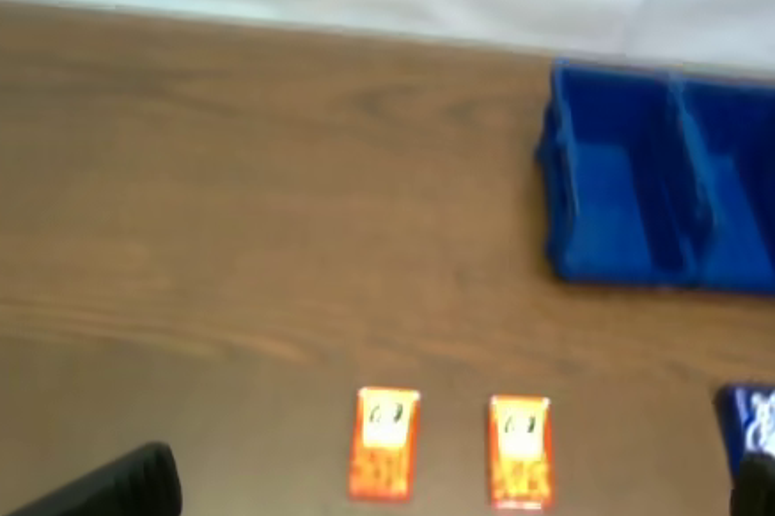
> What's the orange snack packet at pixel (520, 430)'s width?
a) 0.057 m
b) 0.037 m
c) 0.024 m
b
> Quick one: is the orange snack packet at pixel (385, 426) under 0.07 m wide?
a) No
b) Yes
b
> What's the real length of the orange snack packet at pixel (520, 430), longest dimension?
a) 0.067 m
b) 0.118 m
a
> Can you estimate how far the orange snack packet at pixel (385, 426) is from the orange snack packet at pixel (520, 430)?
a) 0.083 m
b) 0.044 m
a
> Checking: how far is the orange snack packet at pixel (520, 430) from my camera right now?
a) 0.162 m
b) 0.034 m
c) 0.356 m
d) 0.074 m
c
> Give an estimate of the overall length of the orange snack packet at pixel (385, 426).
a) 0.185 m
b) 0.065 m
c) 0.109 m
b
